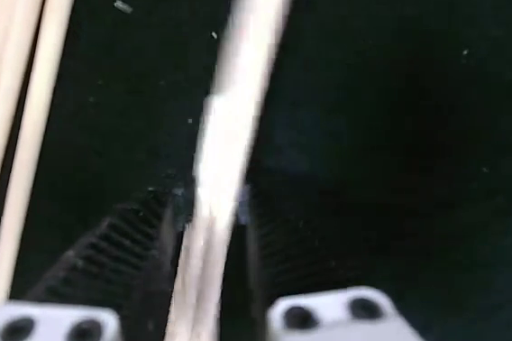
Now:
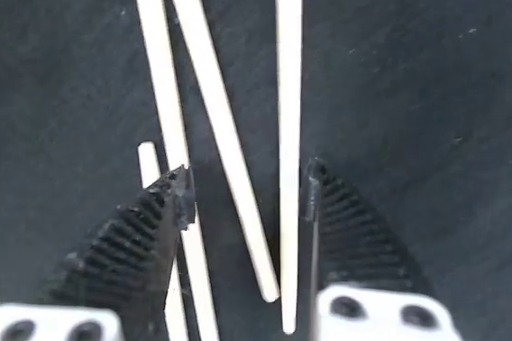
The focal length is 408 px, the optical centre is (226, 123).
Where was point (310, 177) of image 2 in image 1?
moved
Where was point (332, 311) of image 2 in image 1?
on the gripper
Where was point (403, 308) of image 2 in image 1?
on the gripper
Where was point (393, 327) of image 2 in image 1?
on the gripper
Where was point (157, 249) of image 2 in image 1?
on the gripper
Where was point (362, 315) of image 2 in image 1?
on the gripper
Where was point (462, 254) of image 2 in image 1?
out of view
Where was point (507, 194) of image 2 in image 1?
out of view
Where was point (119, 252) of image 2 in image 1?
on the gripper
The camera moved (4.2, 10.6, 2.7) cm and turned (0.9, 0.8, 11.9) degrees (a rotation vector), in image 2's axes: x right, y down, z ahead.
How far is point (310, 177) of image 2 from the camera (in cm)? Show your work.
In image 1: it moved, so can't triangulate
Estimated depth ~ 11.7 cm
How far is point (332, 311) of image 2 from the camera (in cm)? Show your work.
In image 1: it moves with the camera, so can't triangulate
Estimated depth ~ 7.5 cm
